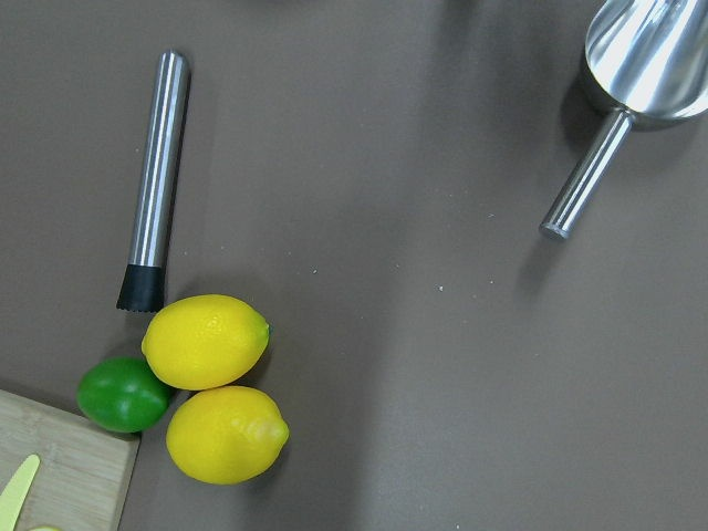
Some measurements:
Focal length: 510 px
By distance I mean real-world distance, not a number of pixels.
- Please estimate how far pixel (662, 493) lies from pixel (10, 501).
- 0.488 m
- What is the distance between the camera and pixel (10, 501)?
- 0.398 m
- Please report the distance between the lens and pixel (254, 87).
- 0.409 m
- Camera distance of pixel (305, 65)?
- 0.405 m
- Roughly how far is pixel (305, 65) from pixel (49, 217) in the actual scene?
- 0.248 m
- How far away does pixel (662, 493) sit from the point where this was shot?
- 0.357 m
- What depth does the camera see pixel (49, 217) at?
- 0.427 m
